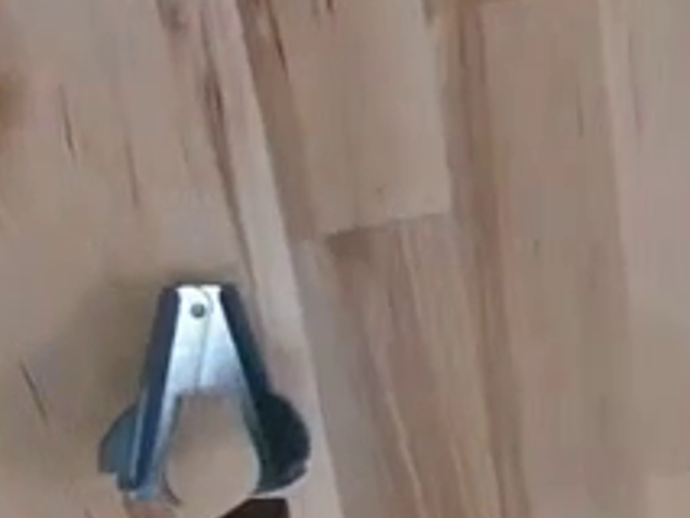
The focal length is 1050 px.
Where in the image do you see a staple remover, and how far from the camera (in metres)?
(202, 396), 0.279 metres

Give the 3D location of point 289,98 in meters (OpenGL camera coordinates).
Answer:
(-0.013, 0.039, -0.267)

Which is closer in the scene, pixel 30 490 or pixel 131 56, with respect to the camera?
pixel 131 56

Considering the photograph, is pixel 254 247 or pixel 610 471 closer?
pixel 254 247

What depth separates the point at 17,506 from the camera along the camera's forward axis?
284 mm

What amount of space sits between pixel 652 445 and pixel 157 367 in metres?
0.141

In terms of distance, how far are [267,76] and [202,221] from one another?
4.0cm

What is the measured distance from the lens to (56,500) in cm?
28.4

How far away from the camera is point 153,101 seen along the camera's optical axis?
264 mm

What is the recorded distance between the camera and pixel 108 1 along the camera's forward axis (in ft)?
0.848

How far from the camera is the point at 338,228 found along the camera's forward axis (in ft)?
0.904

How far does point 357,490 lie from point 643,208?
0.110 meters

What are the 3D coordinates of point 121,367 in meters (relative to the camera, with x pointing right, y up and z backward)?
(-0.057, -0.029, -0.278)

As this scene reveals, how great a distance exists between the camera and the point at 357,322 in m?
0.282

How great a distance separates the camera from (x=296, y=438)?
28.3 centimetres

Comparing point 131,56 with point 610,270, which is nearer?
point 131,56

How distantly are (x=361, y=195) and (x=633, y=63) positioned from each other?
0.256 ft

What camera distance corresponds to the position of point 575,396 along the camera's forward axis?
0.292 metres
